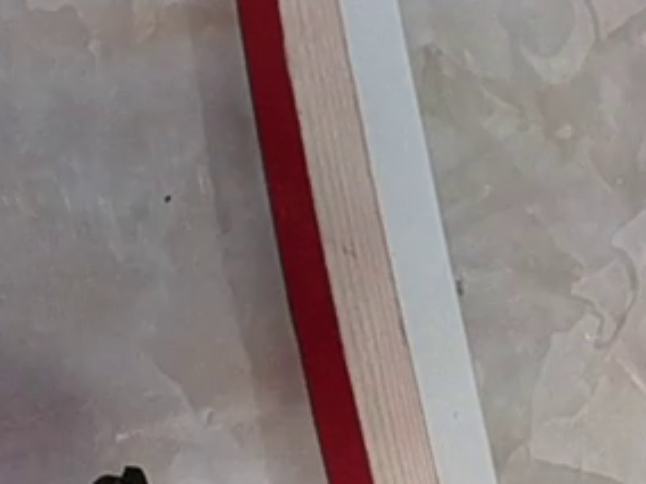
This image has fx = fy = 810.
* **camera-to-point [374, 257] distance:** 0.170 m
* **foreground pick, point [42, 391] vs point [274, 330]:** point [42, 391]
* **point [487, 332]/point [217, 412] farther from lens:** point [487, 332]
* **straight-line distance point [42, 391] to point [487, 332]:** 0.112 m
* **point [305, 142] depth value:** 0.166 m
* **lens-to-point [105, 55] distance:** 0.167 m
